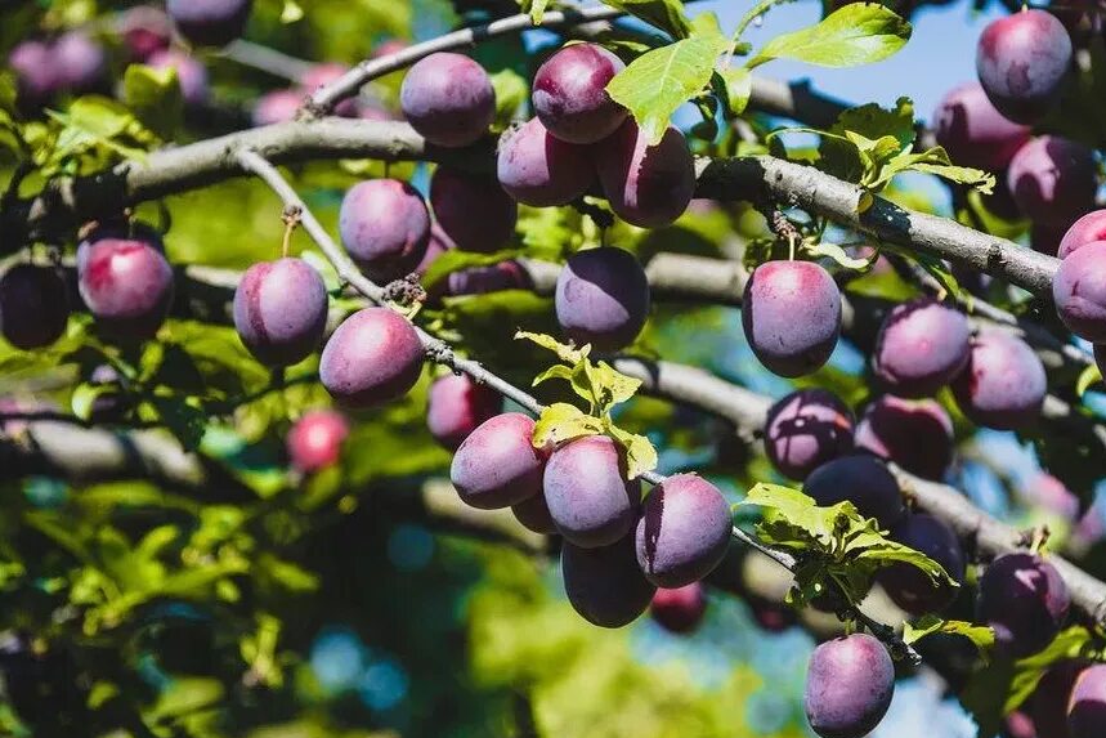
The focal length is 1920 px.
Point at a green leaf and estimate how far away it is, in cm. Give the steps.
Position in the image: (666, 81)
Opposite edges: (628, 110), (721, 36)
Apparent span = √((721 - 628)² + (110 - 36)²) = 119 px
True span ≈ 3.9 cm
Depth = focal length × true span / apparent span = 1920 × 3.9 / 119 = 62.9 cm
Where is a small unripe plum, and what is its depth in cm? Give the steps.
Position in the image: (792, 316)
Opposite edges: (787, 262), (797, 376)
Apparent span = √((797 - 787)² + (376 - 262)²) = 114 px
True span ≈ 4.0 cm
Depth = focal length × true span / apparent span = 1920 × 4.0 / 114 = 67.4 cm
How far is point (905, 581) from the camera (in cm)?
72.1
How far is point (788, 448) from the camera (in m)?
0.769
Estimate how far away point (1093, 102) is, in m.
0.852
